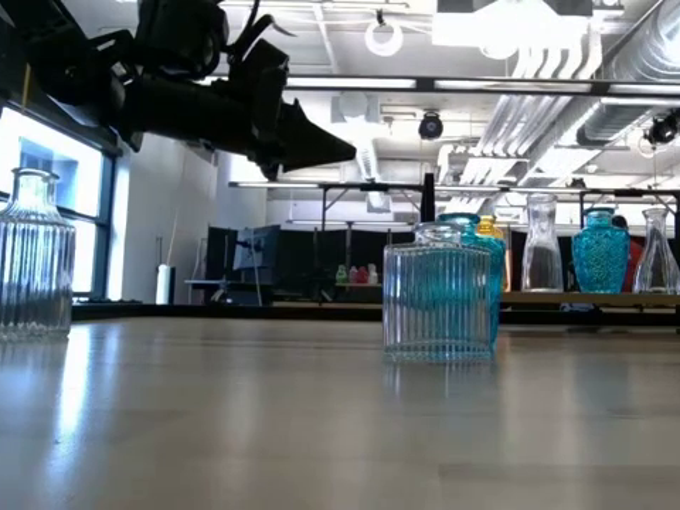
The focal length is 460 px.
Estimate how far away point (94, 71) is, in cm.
39.4
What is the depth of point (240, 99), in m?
0.43
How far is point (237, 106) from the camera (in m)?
0.43
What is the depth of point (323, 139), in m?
0.46
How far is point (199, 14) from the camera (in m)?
0.43
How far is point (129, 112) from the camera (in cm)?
41.5
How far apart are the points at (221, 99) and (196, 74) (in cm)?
6.6
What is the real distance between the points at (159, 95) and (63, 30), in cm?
9.1
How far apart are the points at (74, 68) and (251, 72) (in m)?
0.14
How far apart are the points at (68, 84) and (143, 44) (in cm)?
7.3
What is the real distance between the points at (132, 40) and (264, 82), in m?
0.14
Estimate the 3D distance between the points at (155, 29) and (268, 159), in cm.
15.0
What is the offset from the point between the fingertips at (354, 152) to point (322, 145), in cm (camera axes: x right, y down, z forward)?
-3.0, -0.2, -2.1
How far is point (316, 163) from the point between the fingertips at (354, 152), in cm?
4.1
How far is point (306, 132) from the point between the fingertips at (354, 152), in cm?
5.3
